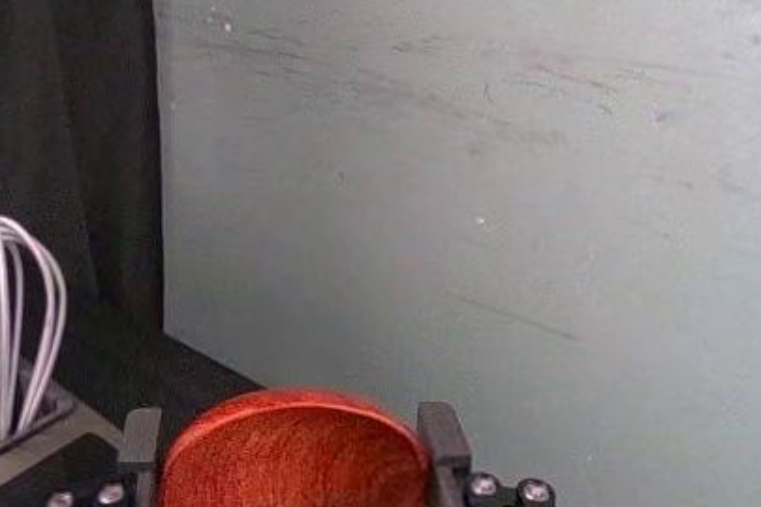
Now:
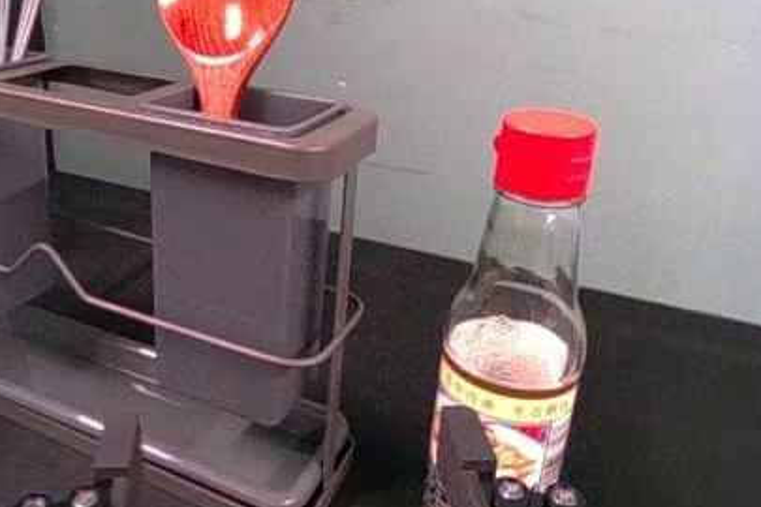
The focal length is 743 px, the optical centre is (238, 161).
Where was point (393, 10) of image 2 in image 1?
[551, 150]
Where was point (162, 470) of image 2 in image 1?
out of view
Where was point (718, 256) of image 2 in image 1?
out of view
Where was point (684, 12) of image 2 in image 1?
out of view
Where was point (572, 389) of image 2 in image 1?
out of view
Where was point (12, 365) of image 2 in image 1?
out of view
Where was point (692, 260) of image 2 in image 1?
out of view
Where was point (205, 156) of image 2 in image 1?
out of view
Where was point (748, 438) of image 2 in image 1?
out of view
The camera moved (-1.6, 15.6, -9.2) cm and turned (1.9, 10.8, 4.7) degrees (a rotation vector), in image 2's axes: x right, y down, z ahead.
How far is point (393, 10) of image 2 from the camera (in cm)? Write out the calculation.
In image 1: (551, 150)
Lens distortion: small
Corrected for the turn = (551, 150) rotated by (-1.9, -10.8, -4.7) degrees = (396, 156)
Shift in y = 156 - 10 = 146 px
Pixels from centre = 156 - 161 = -5 px
Depth = (focal length · move down - pixels from centre · move ahead) / shift = (743 · 15.6 - (-5) · (-9.2)) / 146 = (11590.8 - 46) / 146 = 11544.8 / 146 = 79.1 cm
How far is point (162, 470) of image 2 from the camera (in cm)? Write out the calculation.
In image 1: out of view, so can't triangulate
Estimated depth ≈ 30.2 cm
